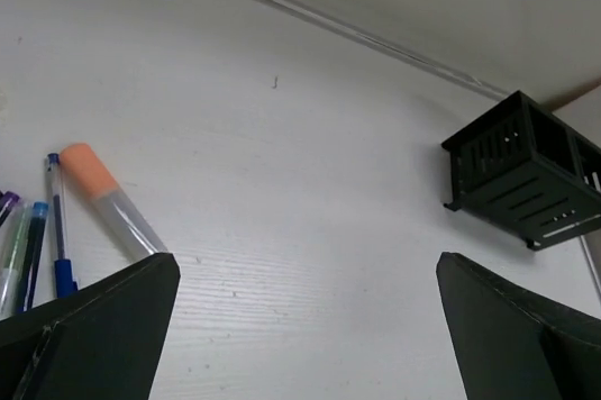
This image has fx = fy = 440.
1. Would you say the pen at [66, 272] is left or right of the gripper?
left
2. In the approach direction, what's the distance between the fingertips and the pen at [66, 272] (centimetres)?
Roughly 7.7 centimetres ahead of the tips.
